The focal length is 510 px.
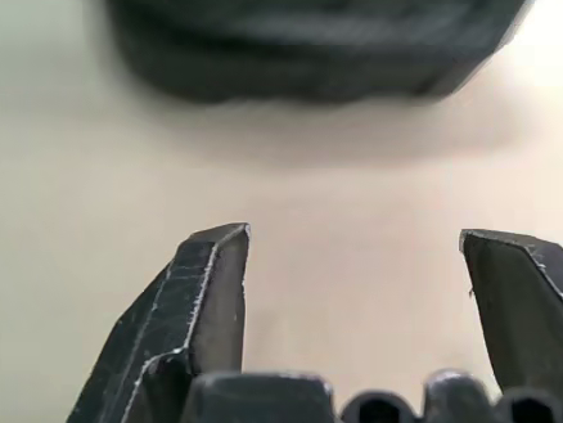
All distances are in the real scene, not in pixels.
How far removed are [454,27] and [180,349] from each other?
0.135m

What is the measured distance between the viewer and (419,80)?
17.1 cm

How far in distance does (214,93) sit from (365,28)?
0.162 ft

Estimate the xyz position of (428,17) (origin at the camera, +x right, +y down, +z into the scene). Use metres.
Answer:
(0.045, -0.059, 0.152)

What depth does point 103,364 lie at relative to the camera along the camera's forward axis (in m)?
0.064

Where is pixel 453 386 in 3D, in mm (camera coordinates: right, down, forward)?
(20, 20, 57)

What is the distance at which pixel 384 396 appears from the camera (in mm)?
60

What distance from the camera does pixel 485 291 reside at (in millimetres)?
93

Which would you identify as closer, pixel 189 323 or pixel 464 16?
pixel 189 323

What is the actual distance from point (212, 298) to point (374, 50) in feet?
0.351

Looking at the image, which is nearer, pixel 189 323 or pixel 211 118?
pixel 189 323

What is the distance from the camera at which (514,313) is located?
0.080 metres

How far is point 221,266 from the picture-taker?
79 mm

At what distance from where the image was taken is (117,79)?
0.495 feet

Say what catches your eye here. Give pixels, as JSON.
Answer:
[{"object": "case", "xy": [303, 13]}]

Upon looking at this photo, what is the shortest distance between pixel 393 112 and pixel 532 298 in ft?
0.370

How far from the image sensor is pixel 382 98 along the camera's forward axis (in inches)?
7.02
